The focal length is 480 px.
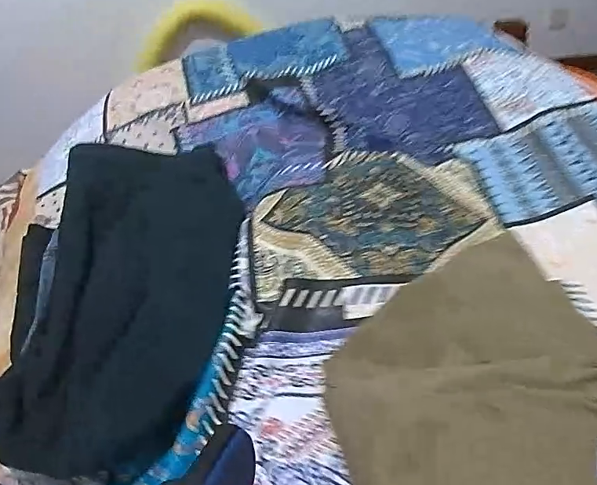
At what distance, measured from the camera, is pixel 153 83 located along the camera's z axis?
0.704 meters

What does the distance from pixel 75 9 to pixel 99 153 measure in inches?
41.50

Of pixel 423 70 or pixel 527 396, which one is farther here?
pixel 423 70

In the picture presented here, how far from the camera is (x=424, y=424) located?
206 millimetres

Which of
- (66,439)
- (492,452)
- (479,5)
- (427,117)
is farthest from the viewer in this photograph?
(479,5)

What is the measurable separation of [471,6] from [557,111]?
1201 mm

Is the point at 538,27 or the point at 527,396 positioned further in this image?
the point at 538,27

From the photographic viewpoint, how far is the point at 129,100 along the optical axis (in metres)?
0.690

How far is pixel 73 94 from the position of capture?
1.360 meters

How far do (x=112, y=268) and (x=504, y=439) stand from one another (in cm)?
36.9

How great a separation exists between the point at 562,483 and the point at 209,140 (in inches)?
22.56

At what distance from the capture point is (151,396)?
13.69 inches

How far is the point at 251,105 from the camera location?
0.655 meters

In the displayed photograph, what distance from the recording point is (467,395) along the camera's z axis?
0.695ft

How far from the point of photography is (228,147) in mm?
621

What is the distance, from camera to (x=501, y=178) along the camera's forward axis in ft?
1.514

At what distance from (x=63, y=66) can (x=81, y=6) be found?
189 mm

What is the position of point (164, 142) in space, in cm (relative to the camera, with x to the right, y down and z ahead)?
(-18.7, -13.7, 63.5)

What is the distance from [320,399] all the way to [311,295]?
3.36 inches

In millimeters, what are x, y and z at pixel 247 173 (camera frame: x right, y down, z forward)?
(-65, -86, 598)

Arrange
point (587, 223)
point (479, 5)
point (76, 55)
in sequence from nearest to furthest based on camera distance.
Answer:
1. point (587, 223)
2. point (76, 55)
3. point (479, 5)

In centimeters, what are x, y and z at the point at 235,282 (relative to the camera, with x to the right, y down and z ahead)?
(-5.0, 3.0, 37.9)

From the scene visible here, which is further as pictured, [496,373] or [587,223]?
[587,223]
